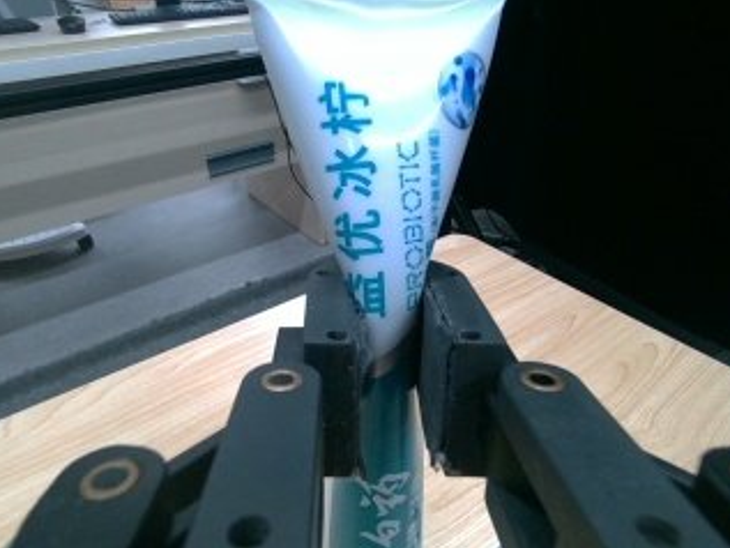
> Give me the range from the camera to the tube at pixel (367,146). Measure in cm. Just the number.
8
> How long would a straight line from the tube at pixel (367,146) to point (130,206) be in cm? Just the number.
139
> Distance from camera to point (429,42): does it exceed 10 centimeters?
nope
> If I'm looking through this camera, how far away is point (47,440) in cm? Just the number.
34
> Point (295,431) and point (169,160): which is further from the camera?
point (169,160)
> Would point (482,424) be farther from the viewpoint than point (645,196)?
nope
